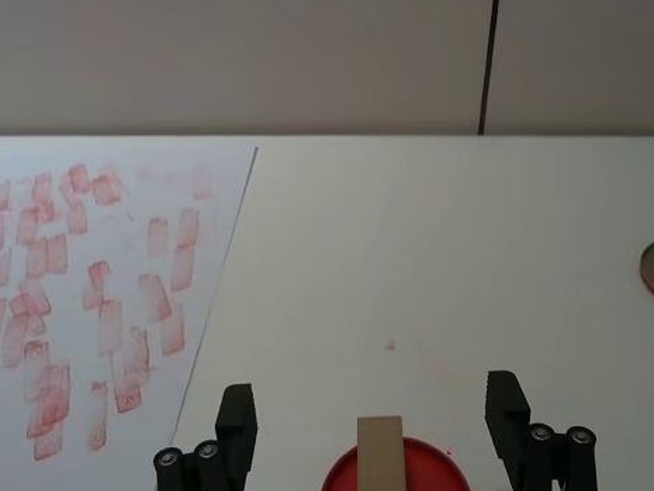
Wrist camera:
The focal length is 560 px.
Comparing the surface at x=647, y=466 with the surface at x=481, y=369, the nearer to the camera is the surface at x=647, y=466.
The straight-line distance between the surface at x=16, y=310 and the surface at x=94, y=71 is 22.0 centimeters.
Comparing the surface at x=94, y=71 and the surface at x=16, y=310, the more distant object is the surface at x=94, y=71.
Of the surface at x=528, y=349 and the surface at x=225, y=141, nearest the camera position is the surface at x=528, y=349.
